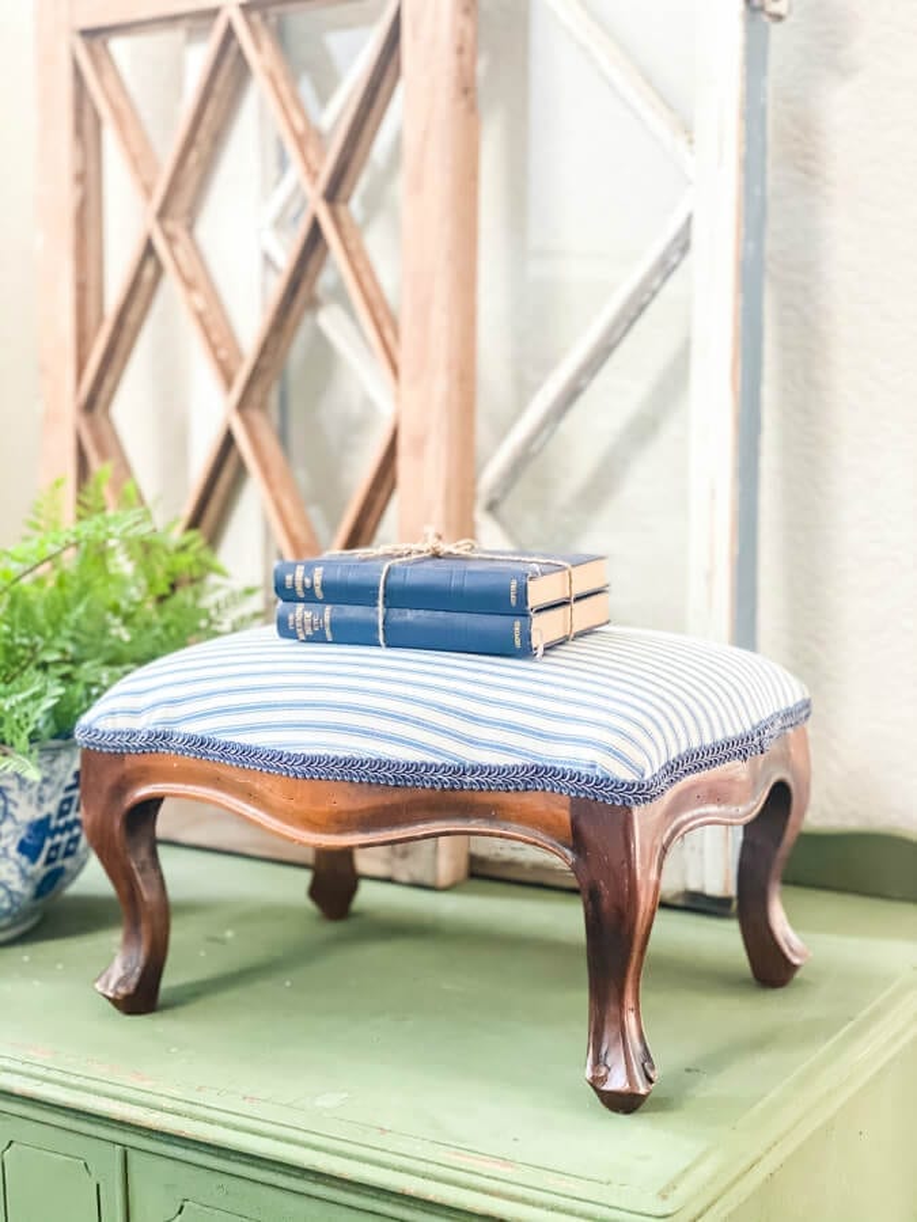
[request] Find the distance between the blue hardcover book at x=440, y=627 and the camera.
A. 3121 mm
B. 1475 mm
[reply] B
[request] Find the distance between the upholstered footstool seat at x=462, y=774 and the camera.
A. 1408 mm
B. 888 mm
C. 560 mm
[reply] A
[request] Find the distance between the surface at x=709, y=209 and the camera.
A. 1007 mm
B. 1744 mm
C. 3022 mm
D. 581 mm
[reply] B
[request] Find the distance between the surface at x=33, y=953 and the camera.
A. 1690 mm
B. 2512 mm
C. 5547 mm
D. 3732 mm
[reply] A
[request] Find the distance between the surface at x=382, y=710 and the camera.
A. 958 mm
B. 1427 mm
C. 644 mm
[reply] B
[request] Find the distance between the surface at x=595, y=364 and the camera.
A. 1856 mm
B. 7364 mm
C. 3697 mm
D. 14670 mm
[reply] A
